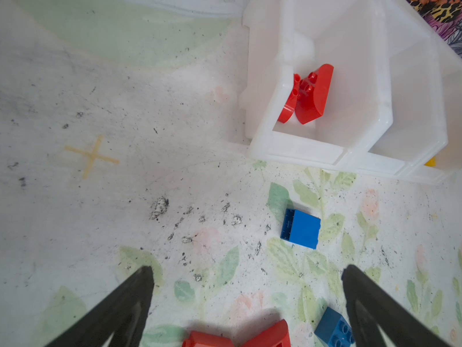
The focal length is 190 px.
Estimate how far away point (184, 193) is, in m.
0.165
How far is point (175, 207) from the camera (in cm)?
16.0
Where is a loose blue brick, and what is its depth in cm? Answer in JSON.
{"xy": [300, 228], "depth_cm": 19.9}
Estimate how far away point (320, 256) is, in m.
0.226
